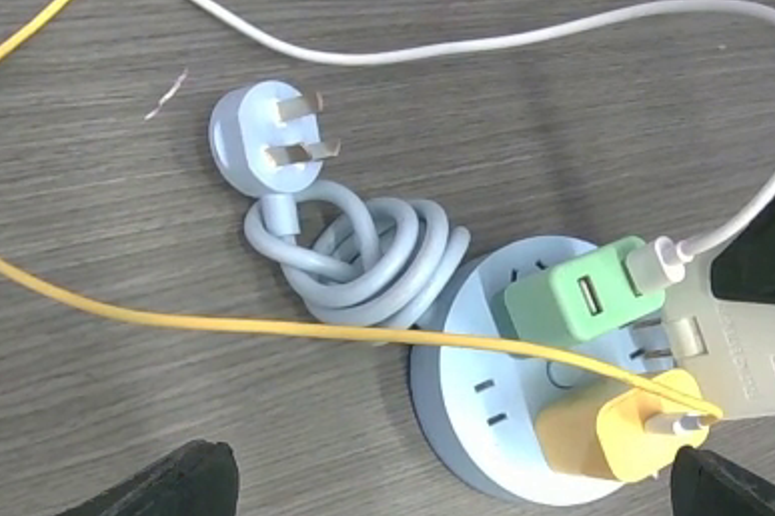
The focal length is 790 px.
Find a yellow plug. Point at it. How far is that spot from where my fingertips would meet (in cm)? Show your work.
Where the fingertips would meet: at (452, 462), depth ≈ 14.9 cm
Yellow plug: at (609, 433), depth ≈ 24.6 cm
Ahead = object depth - fingertip depth = 24.6 - 14.9 = 9.7 cm
Right of the fingertips ≈ 4.7 cm
Down from the fingertips ≈ 0.3 cm
Straight-line distance = √(ahead² + right² + down²) = √(9.7² + 4.7² + 0.3²) = 10.8 cm
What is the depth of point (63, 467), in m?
0.247
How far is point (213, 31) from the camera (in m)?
0.277
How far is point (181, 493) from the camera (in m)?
0.118
